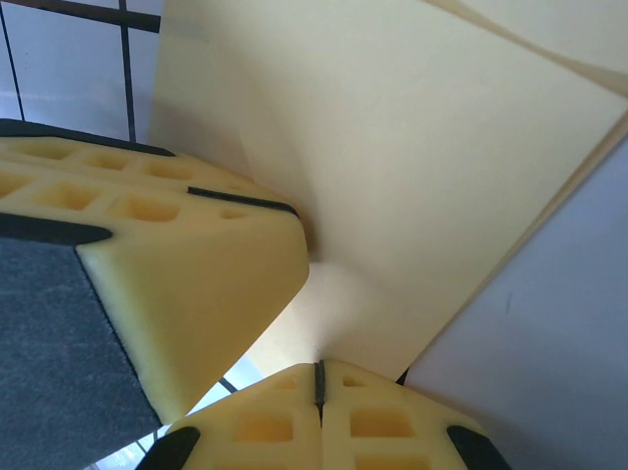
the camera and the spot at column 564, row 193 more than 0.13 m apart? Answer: No.
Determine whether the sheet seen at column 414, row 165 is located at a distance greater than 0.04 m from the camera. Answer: Yes.
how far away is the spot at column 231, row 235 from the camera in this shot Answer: ~0.065 m.
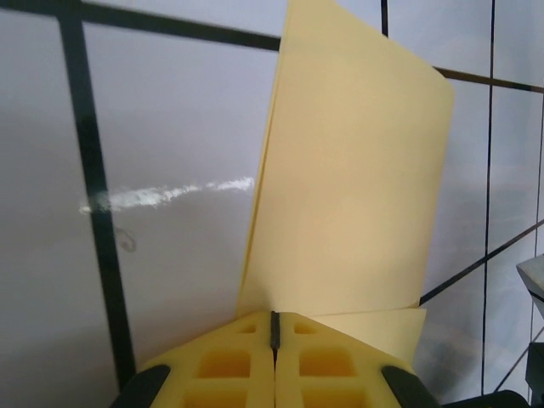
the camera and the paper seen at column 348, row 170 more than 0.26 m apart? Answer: No.
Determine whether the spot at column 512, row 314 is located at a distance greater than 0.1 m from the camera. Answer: Yes.
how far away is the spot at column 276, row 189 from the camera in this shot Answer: ~0.094 m.
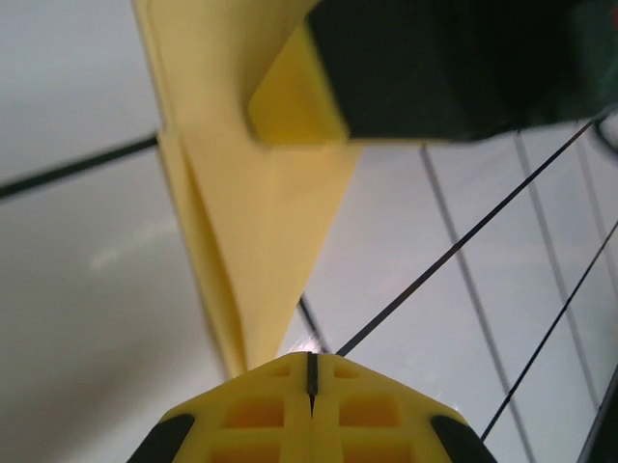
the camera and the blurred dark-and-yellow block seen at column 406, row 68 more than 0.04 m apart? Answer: Yes.
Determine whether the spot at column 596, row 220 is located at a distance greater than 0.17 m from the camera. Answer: Yes.
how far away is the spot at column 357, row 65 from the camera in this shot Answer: ~0.104 m.
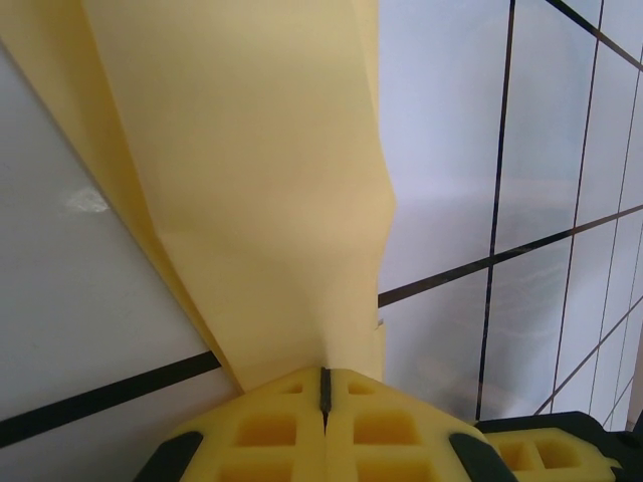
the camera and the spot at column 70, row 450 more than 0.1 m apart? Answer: No.
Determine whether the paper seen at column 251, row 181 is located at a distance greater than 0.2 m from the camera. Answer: No.
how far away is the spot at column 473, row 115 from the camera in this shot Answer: ~0.127 m.
